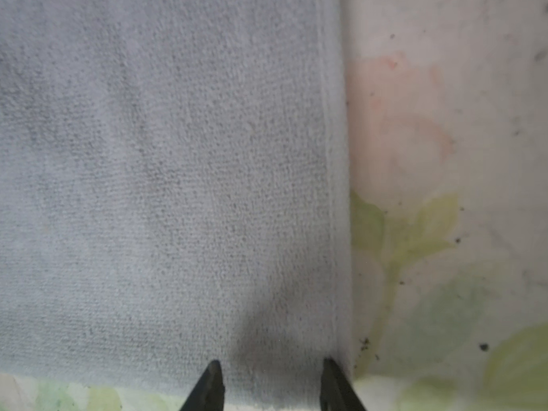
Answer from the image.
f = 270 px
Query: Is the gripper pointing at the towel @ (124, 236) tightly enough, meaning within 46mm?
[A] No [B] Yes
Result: A
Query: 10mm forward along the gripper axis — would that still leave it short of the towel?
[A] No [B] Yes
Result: B
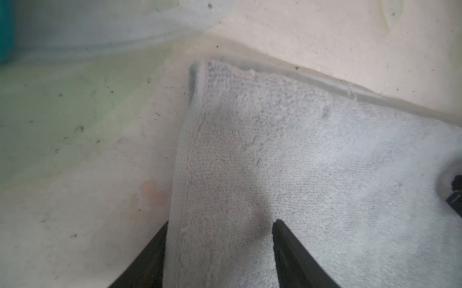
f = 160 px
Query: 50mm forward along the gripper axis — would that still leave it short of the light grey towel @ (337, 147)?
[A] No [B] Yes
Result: A
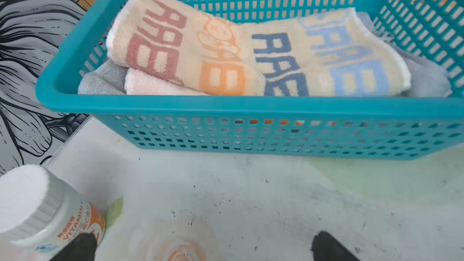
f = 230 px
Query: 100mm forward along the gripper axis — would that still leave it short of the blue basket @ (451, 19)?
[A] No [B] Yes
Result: B
